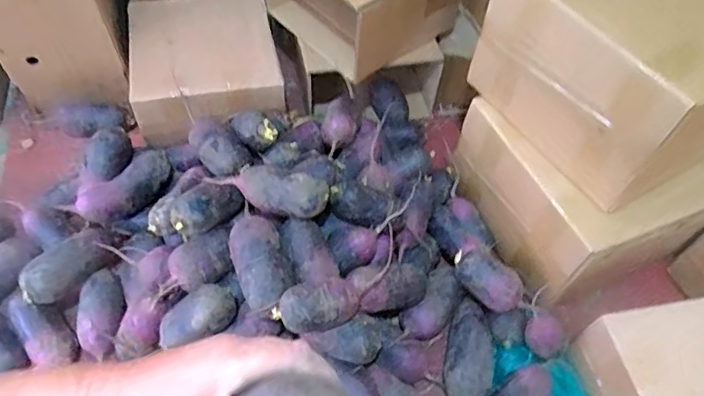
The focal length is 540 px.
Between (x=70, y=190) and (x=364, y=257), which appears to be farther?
(x=70, y=190)

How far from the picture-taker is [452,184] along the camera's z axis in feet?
3.001

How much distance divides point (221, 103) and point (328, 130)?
192 mm

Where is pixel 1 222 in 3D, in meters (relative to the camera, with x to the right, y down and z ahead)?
(-0.549, 0.039, 0.844)

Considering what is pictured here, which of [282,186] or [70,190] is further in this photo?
[70,190]

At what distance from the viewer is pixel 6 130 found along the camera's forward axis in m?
0.972

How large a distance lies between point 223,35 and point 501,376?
0.707m

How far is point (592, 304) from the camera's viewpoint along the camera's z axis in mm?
870

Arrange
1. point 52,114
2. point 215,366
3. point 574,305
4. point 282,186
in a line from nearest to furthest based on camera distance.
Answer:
point 215,366 < point 282,186 < point 574,305 < point 52,114

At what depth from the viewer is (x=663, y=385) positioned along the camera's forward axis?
0.670 metres

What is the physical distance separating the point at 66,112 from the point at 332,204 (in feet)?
1.821

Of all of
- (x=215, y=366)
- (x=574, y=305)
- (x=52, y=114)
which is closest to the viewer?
(x=215, y=366)

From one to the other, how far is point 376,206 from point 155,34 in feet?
1.727

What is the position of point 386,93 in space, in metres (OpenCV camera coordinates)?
(0.065, -0.200, 1.033)

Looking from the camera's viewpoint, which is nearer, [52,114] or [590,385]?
[590,385]

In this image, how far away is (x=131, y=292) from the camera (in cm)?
77.7

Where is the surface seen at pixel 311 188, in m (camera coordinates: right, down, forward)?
(-0.053, -0.013, 0.708)

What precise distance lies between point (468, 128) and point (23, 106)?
32.49 inches

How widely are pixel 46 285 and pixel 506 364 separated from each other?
65.1 centimetres

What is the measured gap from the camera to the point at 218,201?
0.733 m

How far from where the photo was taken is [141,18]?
972mm

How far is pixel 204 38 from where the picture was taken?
0.930m

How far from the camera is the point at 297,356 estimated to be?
0.966ft
